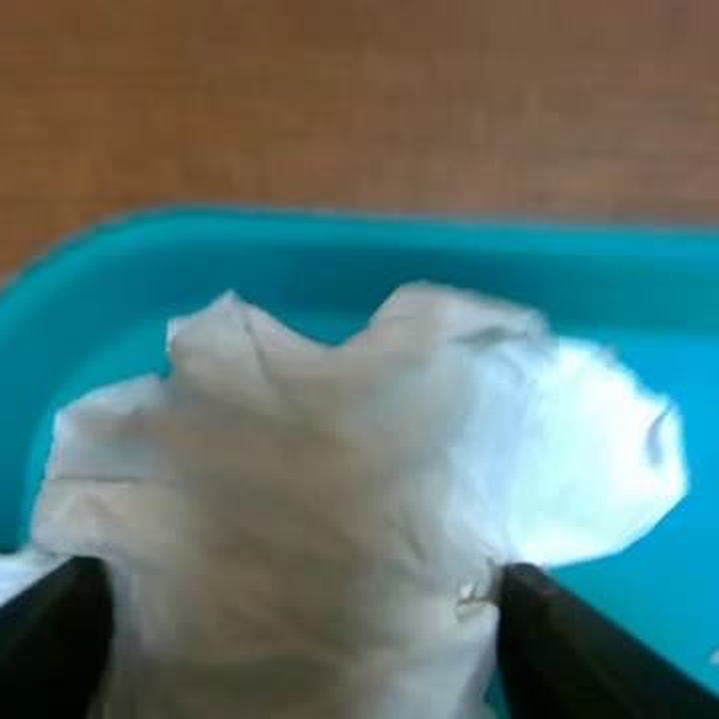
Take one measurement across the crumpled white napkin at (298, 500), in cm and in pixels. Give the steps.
Physical size: about 10.2 cm
Opposite edges: (36, 500), (680, 500)
Size in pixels = 680 - 36 = 644 px
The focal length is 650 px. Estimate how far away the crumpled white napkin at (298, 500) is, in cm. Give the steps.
Depth = focal length * physical size / size in pixels = 650 * 10.2 / 644 = 10.3 cm
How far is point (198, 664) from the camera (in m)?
0.09
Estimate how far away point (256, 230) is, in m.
0.11
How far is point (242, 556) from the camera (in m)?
0.09
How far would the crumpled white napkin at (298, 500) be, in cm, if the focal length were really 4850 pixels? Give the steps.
Depth = focal length * physical size / size in pixels = 4850 * 10.2 / 644 = 76.8 cm
